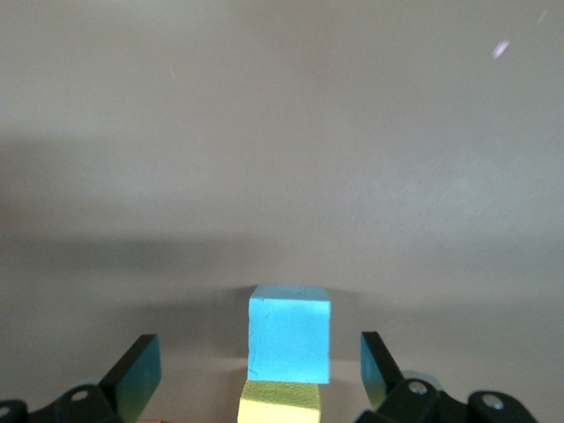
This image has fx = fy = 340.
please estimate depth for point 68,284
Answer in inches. I'd say 12.5 inches.
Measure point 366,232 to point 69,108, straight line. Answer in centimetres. Around 30.0 centimetres.
